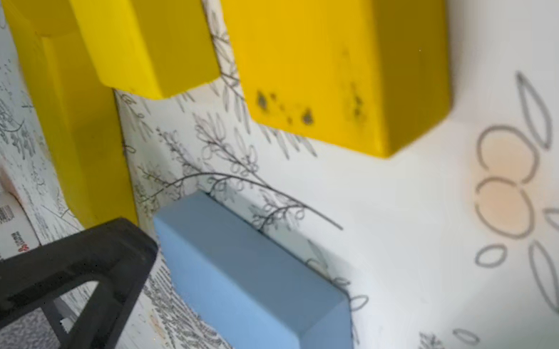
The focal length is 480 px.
pixel (351,278) camera distance: 0.103 meters.
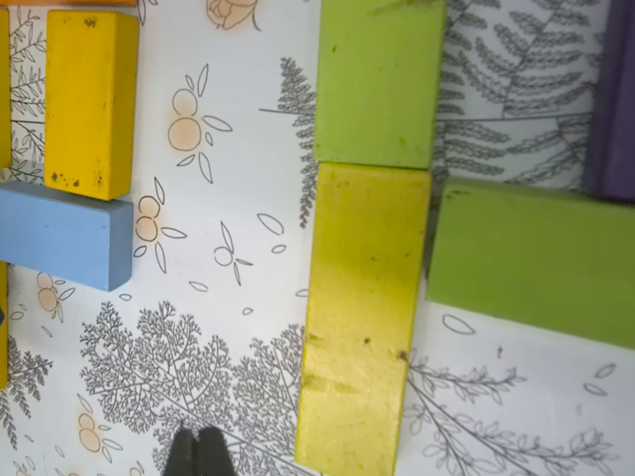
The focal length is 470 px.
pixel (493,92) camera distance: 0.136 meters.
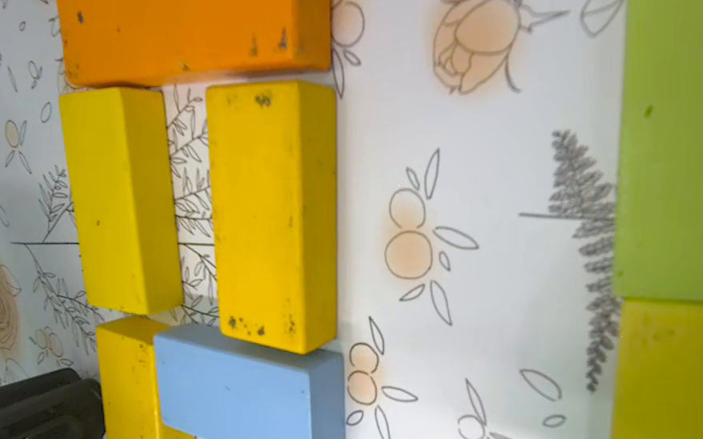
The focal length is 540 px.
pixel (667,108) camera distance: 0.086 meters.
